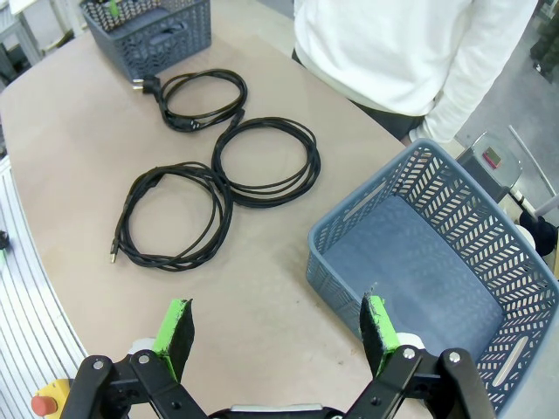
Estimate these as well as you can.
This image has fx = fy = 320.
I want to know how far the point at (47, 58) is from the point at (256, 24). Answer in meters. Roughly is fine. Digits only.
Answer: 1.91
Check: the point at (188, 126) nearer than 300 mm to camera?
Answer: Nope.
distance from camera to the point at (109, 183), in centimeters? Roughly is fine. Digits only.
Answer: 46
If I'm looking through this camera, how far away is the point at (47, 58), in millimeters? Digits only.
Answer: 611
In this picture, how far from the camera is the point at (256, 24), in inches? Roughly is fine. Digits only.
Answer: 84
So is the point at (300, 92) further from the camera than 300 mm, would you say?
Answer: Yep.
